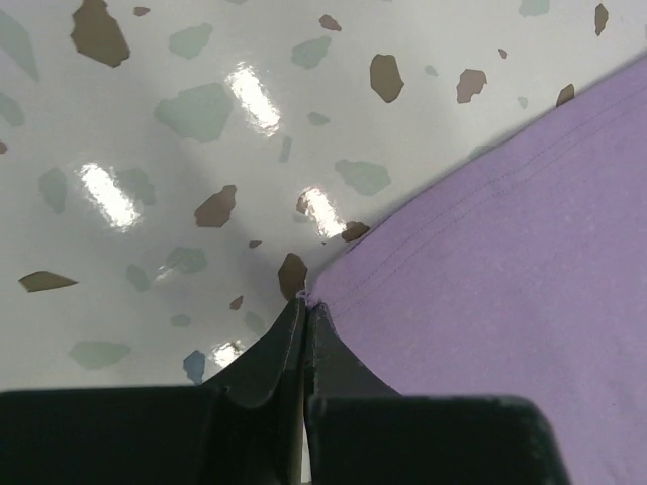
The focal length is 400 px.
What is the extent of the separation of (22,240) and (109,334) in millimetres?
46

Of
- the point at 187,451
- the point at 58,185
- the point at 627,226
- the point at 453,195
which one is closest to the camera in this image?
the point at 187,451

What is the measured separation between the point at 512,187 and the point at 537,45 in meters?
0.063

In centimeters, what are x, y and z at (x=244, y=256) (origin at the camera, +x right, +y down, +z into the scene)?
(-3.5, 0.4, 16.1)

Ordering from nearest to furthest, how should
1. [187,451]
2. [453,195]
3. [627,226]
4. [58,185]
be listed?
[187,451] → [58,185] → [453,195] → [627,226]

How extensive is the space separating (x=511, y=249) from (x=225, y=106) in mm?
142

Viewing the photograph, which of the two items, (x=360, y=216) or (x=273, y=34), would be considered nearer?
(x=273, y=34)

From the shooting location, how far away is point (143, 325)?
15.7cm

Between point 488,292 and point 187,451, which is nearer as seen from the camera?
point 187,451

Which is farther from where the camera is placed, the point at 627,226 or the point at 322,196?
the point at 627,226

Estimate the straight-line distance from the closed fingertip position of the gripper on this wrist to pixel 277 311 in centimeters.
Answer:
2.6

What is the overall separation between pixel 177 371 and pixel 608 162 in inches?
8.75

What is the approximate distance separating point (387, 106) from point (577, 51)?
0.096m

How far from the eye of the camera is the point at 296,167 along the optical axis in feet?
0.524

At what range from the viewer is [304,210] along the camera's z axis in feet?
0.537

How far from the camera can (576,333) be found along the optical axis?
0.206 m

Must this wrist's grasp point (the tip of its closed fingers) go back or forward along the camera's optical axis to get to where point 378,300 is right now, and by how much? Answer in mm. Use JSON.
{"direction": "forward", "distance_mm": 29}

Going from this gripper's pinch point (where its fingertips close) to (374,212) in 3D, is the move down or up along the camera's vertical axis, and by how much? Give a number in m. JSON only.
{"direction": "up", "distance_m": 0.039}

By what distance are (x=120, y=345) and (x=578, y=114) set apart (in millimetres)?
226

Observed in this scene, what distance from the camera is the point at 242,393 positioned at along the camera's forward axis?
7.0cm

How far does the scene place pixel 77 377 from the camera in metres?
0.155

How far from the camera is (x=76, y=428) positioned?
32mm

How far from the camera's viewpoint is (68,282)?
0.486ft

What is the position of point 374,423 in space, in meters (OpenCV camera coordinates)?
(0.004, 0.015, 0.032)

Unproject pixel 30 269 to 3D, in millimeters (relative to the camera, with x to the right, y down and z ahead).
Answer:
(-111, 9, 144)

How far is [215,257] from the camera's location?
0.522 feet

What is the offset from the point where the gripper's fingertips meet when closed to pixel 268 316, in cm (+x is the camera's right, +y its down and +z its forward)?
(-1.8, 0.6, 2.0)
